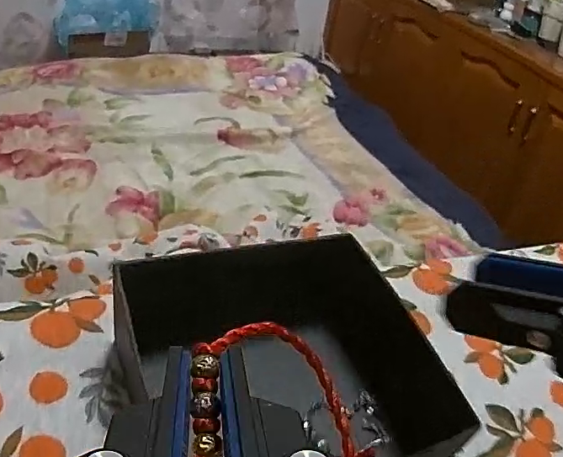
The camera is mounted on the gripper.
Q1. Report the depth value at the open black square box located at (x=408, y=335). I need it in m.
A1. about 0.239 metres

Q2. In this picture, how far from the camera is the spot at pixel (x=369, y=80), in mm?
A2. about 2052 millimetres

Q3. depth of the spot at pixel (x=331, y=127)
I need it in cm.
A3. about 121.2 centimetres

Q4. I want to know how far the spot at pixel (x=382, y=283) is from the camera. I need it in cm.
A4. about 25.6 centimetres

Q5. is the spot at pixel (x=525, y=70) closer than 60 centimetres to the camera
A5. nope

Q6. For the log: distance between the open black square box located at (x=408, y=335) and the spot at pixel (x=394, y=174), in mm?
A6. about 871 millimetres

